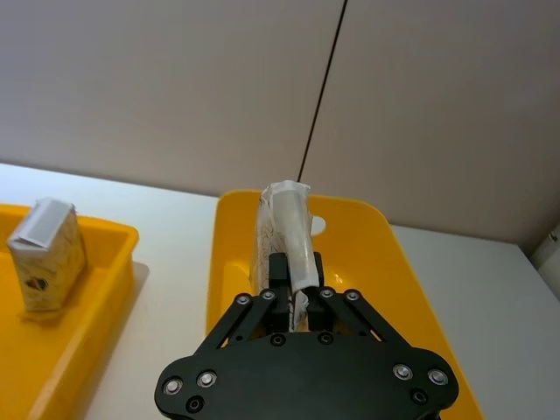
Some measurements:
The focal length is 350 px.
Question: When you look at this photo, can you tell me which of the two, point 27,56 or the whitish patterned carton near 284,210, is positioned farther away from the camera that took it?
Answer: point 27,56

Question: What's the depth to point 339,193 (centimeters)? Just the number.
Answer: 57.8

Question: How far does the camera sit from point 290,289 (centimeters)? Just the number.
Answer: 15.8

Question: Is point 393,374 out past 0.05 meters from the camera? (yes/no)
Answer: Yes

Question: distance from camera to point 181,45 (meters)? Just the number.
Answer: 0.422

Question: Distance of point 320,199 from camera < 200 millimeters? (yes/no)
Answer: No

